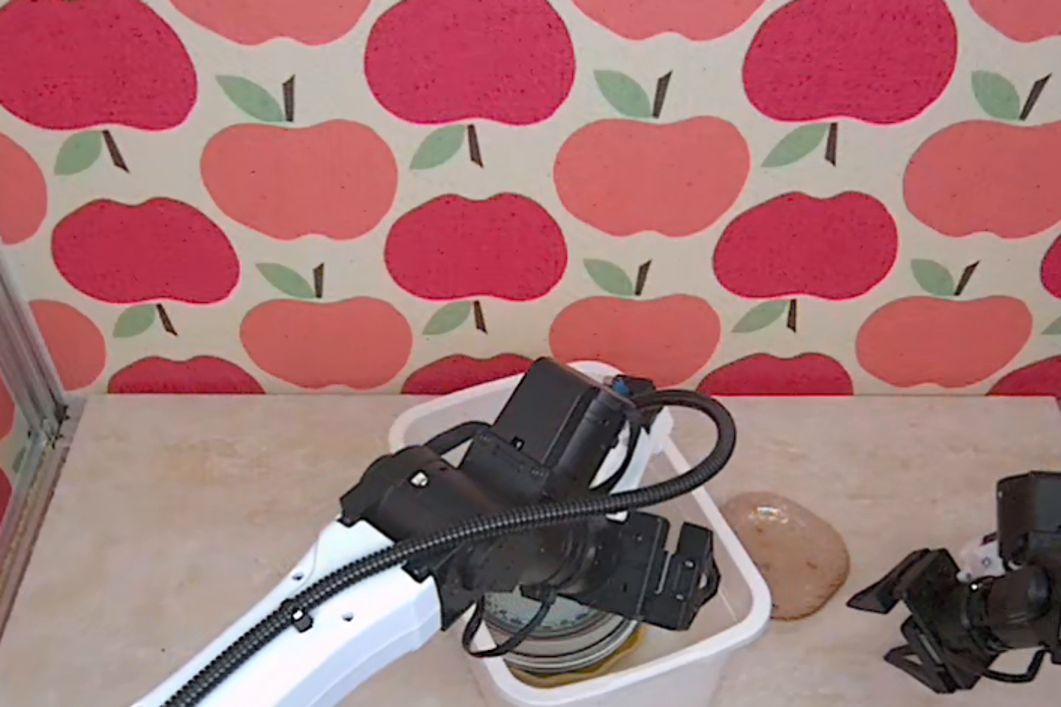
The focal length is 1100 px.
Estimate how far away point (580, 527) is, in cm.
64.2
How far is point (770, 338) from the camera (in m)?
1.204
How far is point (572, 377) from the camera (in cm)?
57.7
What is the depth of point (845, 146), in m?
1.036
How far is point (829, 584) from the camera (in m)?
1.058
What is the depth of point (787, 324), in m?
1.197
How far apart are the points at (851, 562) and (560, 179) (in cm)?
46.9
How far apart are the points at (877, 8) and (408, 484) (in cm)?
68.4
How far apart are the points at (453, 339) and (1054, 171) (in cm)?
61.8
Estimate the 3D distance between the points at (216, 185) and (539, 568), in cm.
64.1
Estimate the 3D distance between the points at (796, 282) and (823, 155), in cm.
14.6
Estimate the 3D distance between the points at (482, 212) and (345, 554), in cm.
65.5
